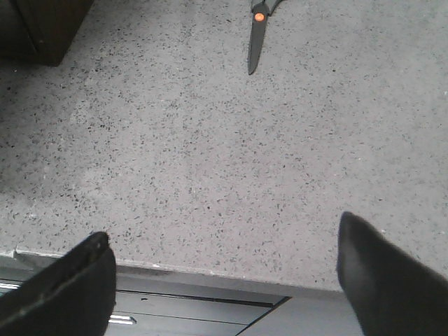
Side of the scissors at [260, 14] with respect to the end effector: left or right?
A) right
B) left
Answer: A
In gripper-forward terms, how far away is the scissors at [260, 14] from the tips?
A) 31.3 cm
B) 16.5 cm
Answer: A
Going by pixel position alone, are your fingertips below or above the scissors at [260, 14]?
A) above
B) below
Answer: B
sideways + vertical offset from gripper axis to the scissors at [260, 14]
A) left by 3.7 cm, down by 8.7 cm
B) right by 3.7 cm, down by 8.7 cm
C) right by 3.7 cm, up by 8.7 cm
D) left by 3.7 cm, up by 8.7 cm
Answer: C
